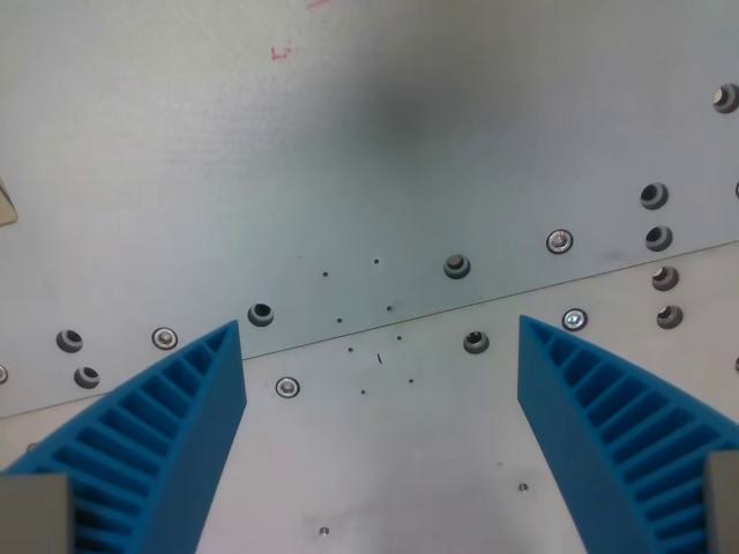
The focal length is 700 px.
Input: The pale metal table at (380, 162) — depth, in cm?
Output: approximately 44.6 centimetres
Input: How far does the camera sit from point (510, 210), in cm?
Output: approximately 46.0 centimetres
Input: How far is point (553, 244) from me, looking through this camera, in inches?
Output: approximately 18.5 inches
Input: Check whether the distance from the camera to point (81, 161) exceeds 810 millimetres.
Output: no
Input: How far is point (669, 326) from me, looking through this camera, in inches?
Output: approximately 19.4 inches
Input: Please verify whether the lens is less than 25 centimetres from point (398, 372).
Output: no
